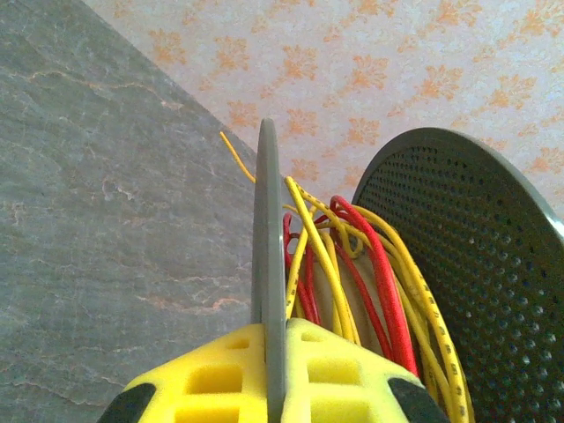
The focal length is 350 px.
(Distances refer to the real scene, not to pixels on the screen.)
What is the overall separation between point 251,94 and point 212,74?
0.206ft

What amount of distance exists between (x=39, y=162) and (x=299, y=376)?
0.37 meters

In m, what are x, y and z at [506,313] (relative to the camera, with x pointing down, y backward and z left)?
(0.027, -0.092, -0.062)

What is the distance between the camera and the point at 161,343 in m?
0.35

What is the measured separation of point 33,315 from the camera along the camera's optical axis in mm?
289

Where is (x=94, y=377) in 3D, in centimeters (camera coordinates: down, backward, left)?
(14.5, -30.2, 16.1)

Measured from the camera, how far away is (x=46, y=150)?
0.35 metres

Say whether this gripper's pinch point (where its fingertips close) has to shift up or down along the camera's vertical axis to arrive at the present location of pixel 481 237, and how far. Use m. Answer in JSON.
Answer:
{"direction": "up", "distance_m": 0.027}

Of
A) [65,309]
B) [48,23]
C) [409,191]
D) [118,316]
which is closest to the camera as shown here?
[409,191]

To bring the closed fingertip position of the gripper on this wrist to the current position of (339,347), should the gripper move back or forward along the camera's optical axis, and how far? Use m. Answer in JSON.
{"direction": "back", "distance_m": 0.019}

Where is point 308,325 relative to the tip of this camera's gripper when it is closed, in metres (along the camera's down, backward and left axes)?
(-0.006, 0.006, -0.007)

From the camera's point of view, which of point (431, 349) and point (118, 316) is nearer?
point (431, 349)

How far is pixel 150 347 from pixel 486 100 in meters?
0.52

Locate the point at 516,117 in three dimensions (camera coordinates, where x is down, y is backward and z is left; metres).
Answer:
(-0.132, -0.477, -0.333)

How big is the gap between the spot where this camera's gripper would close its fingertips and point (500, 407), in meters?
0.06

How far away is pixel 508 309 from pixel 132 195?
384 millimetres

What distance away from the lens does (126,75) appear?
461 mm

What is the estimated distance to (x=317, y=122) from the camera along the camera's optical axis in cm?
53.6

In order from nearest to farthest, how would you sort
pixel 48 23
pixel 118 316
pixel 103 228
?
1. pixel 118 316
2. pixel 103 228
3. pixel 48 23

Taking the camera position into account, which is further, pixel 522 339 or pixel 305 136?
pixel 305 136

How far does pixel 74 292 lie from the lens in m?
0.32

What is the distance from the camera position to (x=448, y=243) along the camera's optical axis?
11.6 cm

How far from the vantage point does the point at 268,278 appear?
68 millimetres

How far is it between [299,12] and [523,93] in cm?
31.2

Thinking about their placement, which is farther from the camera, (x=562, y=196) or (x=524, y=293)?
(x=562, y=196)

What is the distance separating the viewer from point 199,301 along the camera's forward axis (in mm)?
405

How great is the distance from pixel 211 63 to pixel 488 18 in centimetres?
35.3
